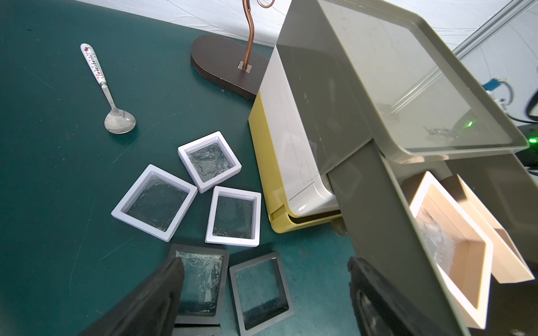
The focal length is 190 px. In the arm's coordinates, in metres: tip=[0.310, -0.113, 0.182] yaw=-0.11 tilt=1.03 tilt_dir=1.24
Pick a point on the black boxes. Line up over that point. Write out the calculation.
Black boxes: pixel (260, 294)
Spot straight below the gripper: (224, 275)
Offset right in the picture ≈ 0.049 m
Offset up in the picture ≈ -0.020 m
Picture right, in the arm's axes = (cos(yaw), sin(yaw)) = (cos(-0.11), sin(-0.11)) = (0.994, -0.110)
Picture up, in the arm's axes = (-sin(yaw), cos(yaw)) = (0.110, 0.994)
Move = offset right × picture right + offset up × picture up = 0.049 × (0.994, -0.110) + (-0.020) × (0.110, 0.994) = (0.047, -0.025) m
Goal = tip + move = (0.310, -0.113) + (0.047, -0.025) = (0.357, -0.138) m
Distance to move = √(0.047² + (-0.025)²) = 0.053 m
Lined up before moving (within 0.02 m)? 0.053 ≥ 0.02, so no
